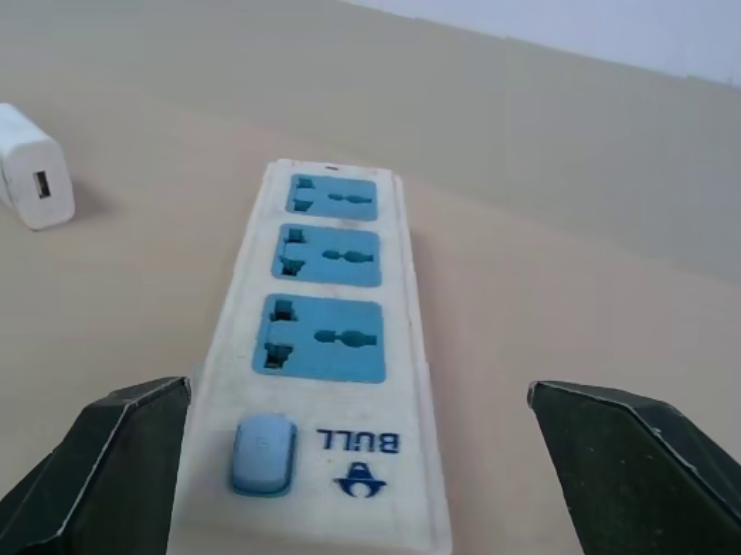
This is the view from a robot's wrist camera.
Q1. i need the depth for the blue-grey switch
Answer in centimetres. Digits only.
A1. 11.2

Q2. Planning a pinch grasp on the blue-grey switch: how wide is it in centimetres? Digits only.
A2. 1.2

